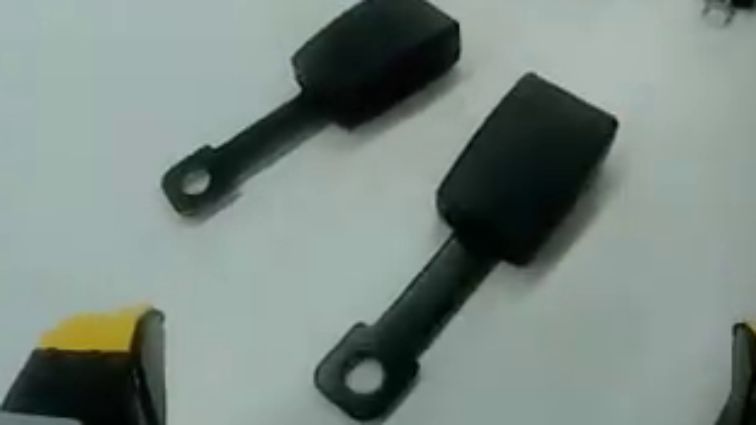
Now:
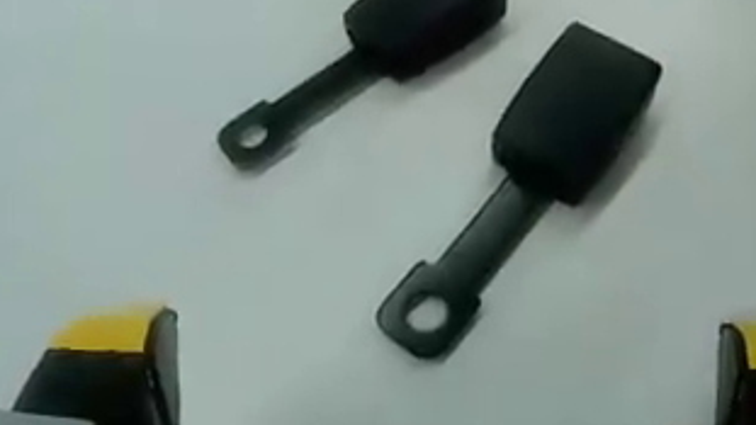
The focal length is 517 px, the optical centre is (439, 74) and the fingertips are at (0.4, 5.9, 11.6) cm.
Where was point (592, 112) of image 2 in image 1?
[543, 169]
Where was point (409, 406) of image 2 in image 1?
out of view
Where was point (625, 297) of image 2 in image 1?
[574, 360]
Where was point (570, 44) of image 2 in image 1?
[522, 97]
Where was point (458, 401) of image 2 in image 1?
out of view
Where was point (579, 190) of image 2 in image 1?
[527, 250]
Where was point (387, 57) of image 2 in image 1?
[334, 104]
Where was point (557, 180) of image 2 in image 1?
[504, 241]
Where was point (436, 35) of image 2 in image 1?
[385, 82]
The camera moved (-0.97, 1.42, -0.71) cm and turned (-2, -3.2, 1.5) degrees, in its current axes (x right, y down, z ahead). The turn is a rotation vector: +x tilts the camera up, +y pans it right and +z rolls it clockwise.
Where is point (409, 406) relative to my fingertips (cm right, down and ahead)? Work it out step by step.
Same point in image 1: out of view, so can't triangulate
Estimated depth ≈ 14.5 cm
Right of the camera ≈ -1.0 cm
Down from the camera ≈ 11.0 cm
From the fingertips = (right, down, depth) − fingertips = (-1.0, 11.0, 14.5) − (0.4, 5.9, 11.6) = (-1.4, 5.1, 2.9) cm
Between the fingers? no
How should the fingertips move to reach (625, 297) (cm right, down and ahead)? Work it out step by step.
Same point in image 1: (574, 360)
Lens distortion: too large to triangulate
Estimated depth ≈ 17.2 cm
Right of the camera ≈ 7.0 cm
Down from the camera ≈ 8.4 cm
From the fingertips = (right, down, depth) − fingertips = (7.0, 8.4, 17.2) − (0.4, 5.9, 11.6) = (6.6, 2.5, 5.6) cm
Between the fingers? no
